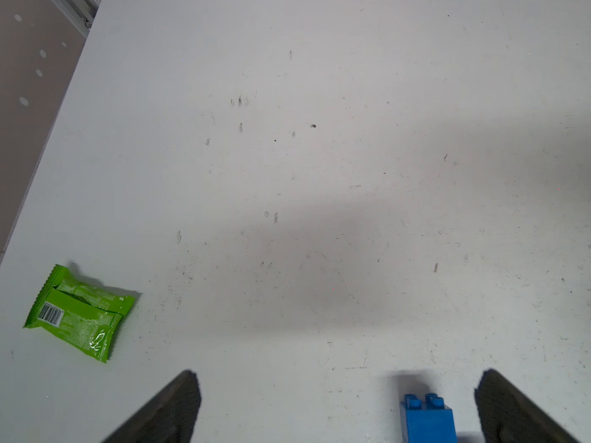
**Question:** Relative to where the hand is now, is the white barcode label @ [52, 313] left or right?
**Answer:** In this image, the white barcode label @ [52, 313] sits on the gripper's left.

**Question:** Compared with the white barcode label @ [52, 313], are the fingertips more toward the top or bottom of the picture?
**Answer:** The fingertips are nearer the bottom of the picture than the white barcode label @ [52, 313].

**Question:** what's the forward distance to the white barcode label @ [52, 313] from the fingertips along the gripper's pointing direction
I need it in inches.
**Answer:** The gripper's remaining advance to be level with the white barcode label @ [52, 313] is 5.0in.

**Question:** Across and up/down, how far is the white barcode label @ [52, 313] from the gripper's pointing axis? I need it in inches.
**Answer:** The sideways and vertical offset from the gripper's axis to the white barcode label @ [52, 313] is 9.8in left and 3.6in down.

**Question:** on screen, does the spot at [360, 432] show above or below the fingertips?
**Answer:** The spot at [360, 432] appears below the fingertips in the picture.

